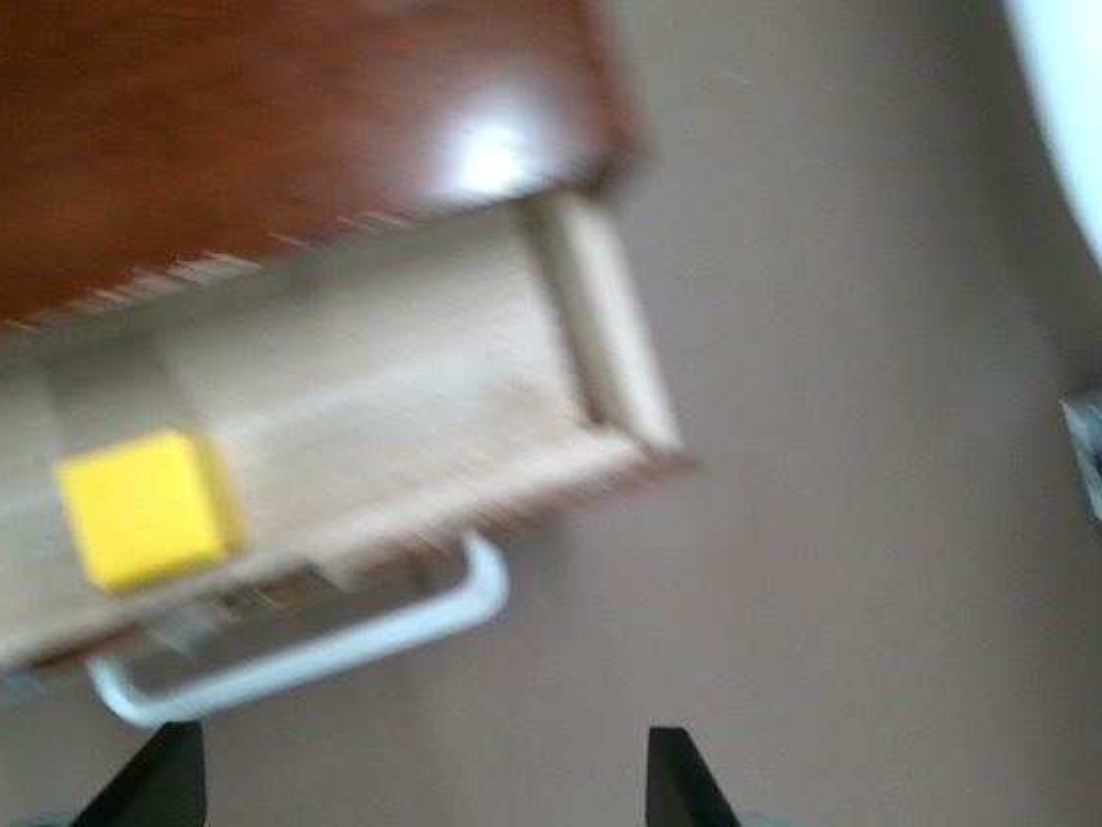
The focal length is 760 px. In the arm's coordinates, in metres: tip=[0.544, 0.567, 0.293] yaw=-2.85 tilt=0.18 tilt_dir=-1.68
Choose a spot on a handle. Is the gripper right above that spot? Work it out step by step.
Handle: at (467, 605)
Where the gripper would land: (428, 630)
Gap right in the image ≈ 0.016 m
Gap up in the image ≈ 0.010 m
Image right, in the arm's axes = (cos(yaw), sin(yaw)) = (cos(-2.85), sin(-2.85)) = (-0.958, -0.287)
Image up, in the arm's axes = (-sin(yaw), cos(yaw)) = (0.287, -0.958)
Move = gap right × image right + gap up × image up = 0.016 × (-0.958, -0.287) + 0.010 × (0.287, -0.958) = (-0.012, -0.014) m
Goal = tip + move = (0.544, 0.567) + (-0.012, -0.014) = (0.532, 0.553) m
Length of the move = √((-0.012)² + (-0.014)²) = 0.018 m
Lined up (within 0.02 m)? 0.018 < 0.02, so yes
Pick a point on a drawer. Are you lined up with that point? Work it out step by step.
Drawer: at (406, 389)
Where the gripper would land: (428, 630)
Gap right in the image ≈ -0.008 m
Gap up in the image ≈ 0.106 m
Image right, in the arm's axes = (cos(yaw), sin(yaw)) = (cos(-2.85), sin(-2.85)) = (-0.958, -0.287)
Image up, in the arm's axes = (-sin(yaw), cos(yaw)) = (0.287, -0.958)
Move = gap right × image right + gap up × image up = -0.008 × (-0.958, -0.287) + 0.106 × (0.287, -0.958) = (0.038, -0.099) m
Goal = tip + move = (0.544, 0.567) + (0.038, -0.099) = (0.582, 0.468) m
Length of the move = √(0.038² + (-0.099)²) = 0.106 m
Lined up (within 0.02 m)? 0.106 ≥ 0.02, so no
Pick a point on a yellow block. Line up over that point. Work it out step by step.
Yellow block: at (151, 506)
Where the gripper would land: (428, 630)
Gap right in the image ≈ -0.101 m
Gap up in the image ≈ 0.053 m
Image right, in the arm's axes = (cos(yaw), sin(yaw)) = (cos(-2.85), sin(-2.85)) = (-0.958, -0.287)
Image up, in the arm's axes = (-sin(yaw), cos(yaw)) = (0.287, -0.958)
Move = gap right × image right + gap up × image up = -0.101 × (-0.958, -0.287) + 0.053 × (0.287, -0.958) = (0.112, -0.022) m
Goal = tip + move = (0.544, 0.567) + (0.112, -0.022) = (0.656, 0.545) m
Length of the move = √(0.112² + (-0.022)²) = 0.114 m
Already lined up (within 0.02 m)? 0.114 ≥ 0.02, so no
